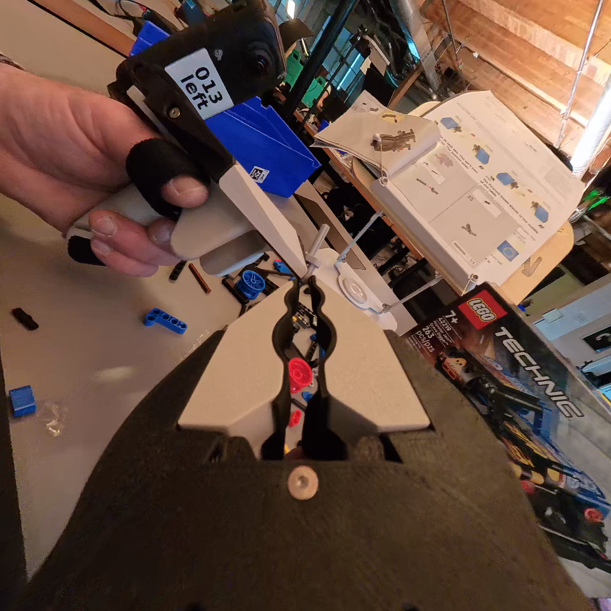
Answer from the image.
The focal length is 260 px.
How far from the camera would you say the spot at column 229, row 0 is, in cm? Roughly 410.6cm.
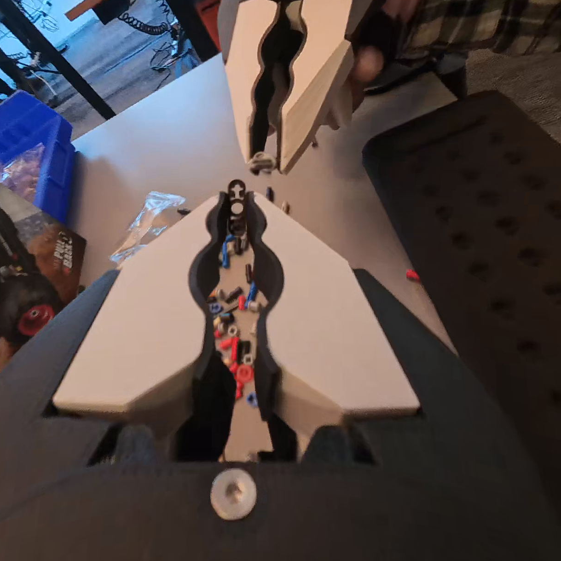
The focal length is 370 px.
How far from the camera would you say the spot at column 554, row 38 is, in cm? Roughly 26.6cm.
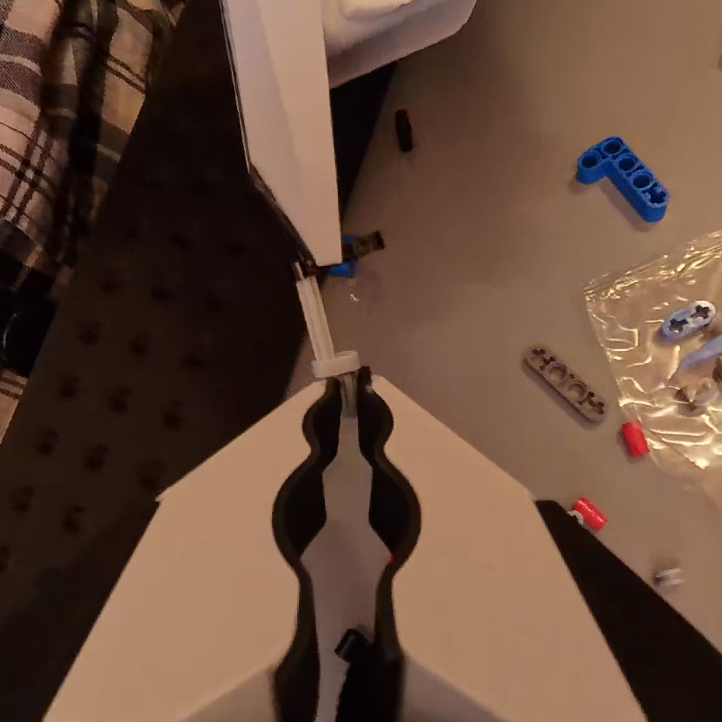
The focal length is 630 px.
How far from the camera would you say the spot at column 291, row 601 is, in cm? Roughly 7.4cm.
